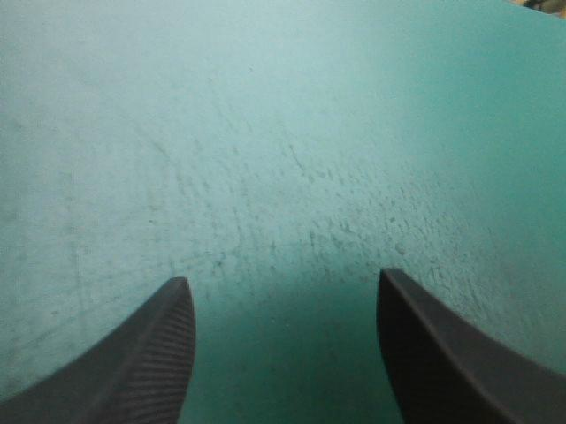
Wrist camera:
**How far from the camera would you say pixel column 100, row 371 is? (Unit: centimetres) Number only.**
7.4

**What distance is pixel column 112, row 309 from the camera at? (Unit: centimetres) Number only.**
23.9

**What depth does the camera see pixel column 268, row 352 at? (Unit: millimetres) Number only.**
268

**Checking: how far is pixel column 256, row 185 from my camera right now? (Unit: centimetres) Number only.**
32.4

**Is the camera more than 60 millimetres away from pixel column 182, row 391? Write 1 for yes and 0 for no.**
1

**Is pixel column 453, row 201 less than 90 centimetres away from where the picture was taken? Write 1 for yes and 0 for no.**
1

